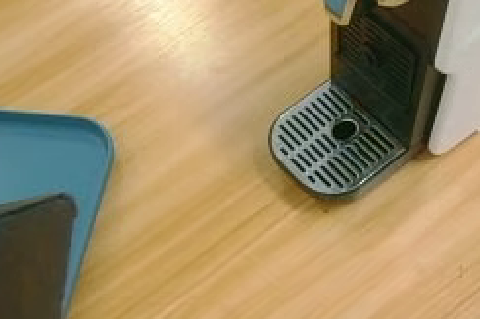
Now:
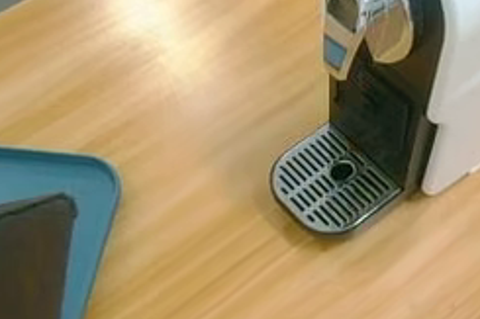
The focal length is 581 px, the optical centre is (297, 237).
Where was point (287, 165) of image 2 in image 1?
[286, 124]
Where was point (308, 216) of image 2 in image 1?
[309, 177]
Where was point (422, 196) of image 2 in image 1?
[428, 155]
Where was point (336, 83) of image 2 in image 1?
[337, 32]
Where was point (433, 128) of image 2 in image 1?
[442, 78]
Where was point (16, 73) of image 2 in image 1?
[3, 32]
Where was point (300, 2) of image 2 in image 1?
out of view
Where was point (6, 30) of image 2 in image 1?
out of view
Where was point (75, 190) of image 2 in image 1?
[67, 153]
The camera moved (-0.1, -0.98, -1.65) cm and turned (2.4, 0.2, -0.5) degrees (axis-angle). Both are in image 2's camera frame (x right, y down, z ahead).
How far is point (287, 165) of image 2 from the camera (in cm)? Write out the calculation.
Match in image 1: (286, 124)
Lens distortion: small
Without the rotation = (286, 124) rotated by (-2.4, -0.2, 0.5) degrees = (285, 149)
Parallax in y = 149 - 165 = -16 px
Pixels from centre = 149 - 237 = -88 px
Depth = (focal length * move down - pixels from centre * move ahead) / parallax = (581 * (-0.98) - (-88) * (-1.65)) / (-16) = (-569.38 - 145.2) / (-16) = -714.58 / (-16) = 44.7 cm
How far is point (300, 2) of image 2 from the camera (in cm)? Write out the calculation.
Match in image 1: out of view, so can't triangulate
Depth by eye ≈ 55.6 cm
